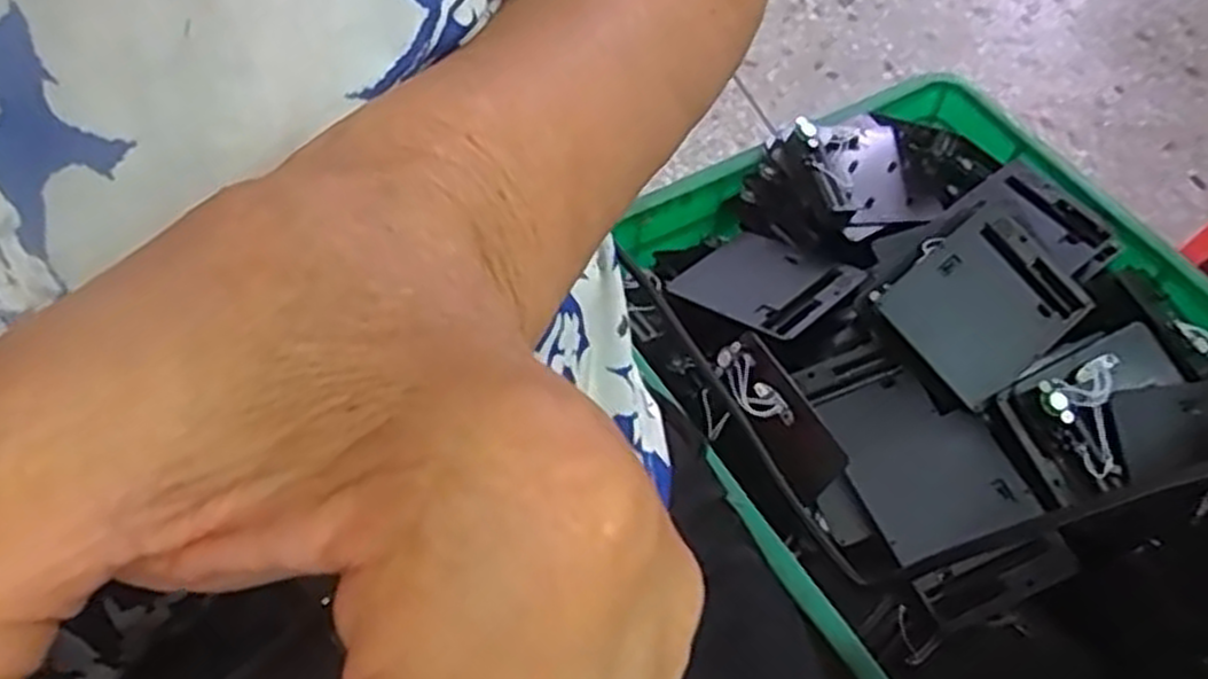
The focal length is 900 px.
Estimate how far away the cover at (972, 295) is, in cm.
68.9
